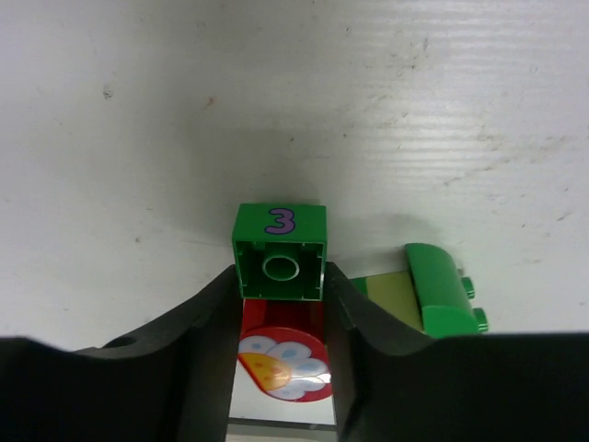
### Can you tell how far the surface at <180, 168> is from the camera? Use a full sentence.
The surface at <180, 168> lies at roughly 0.129 meters from the camera.

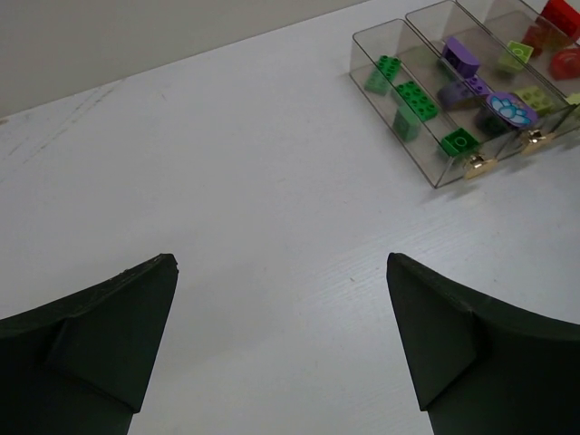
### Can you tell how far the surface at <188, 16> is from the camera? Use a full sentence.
The surface at <188, 16> lies at roughly 0.484 meters from the camera.

